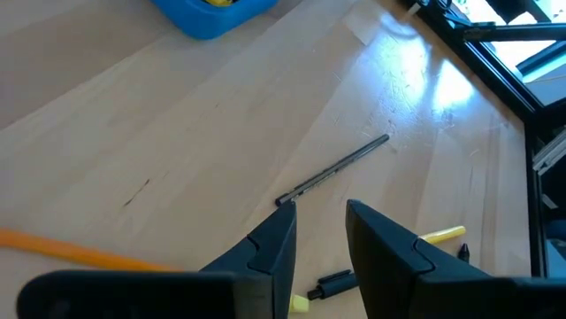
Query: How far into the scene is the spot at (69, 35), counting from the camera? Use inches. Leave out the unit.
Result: 7.6
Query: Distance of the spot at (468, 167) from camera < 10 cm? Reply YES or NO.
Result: NO.
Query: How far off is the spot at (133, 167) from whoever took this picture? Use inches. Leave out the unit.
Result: 7.0
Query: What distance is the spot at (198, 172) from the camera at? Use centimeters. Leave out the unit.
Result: 20.0
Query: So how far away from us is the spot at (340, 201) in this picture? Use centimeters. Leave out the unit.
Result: 25.4
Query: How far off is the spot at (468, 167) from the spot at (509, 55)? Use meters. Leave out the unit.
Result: 0.295
